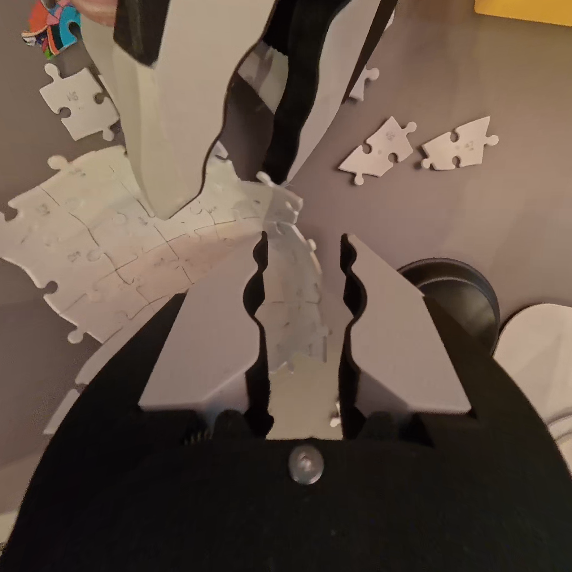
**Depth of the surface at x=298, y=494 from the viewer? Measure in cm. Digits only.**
4.9

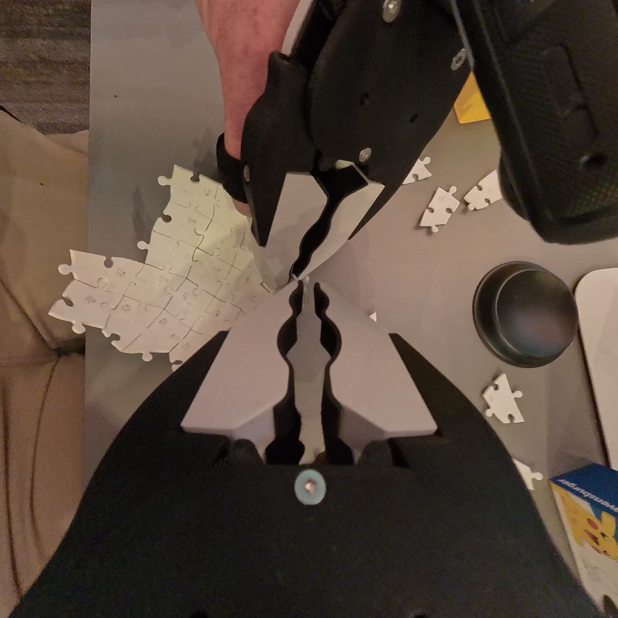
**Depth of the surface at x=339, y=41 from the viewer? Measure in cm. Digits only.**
7.1

